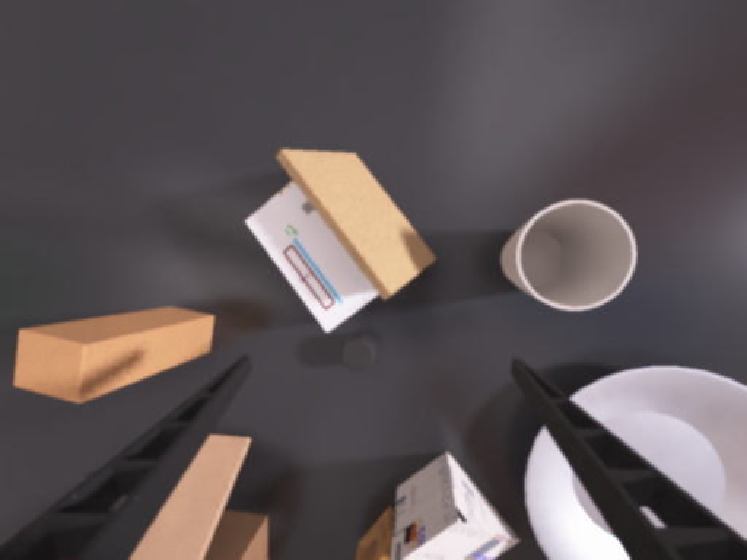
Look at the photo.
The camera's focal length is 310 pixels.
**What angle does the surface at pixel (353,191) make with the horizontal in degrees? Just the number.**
63

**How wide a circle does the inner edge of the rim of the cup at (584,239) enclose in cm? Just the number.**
5.1

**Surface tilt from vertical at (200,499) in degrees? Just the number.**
37

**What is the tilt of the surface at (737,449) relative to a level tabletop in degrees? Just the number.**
27

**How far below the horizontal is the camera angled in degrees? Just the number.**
82

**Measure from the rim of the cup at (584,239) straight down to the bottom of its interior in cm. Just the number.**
5.6

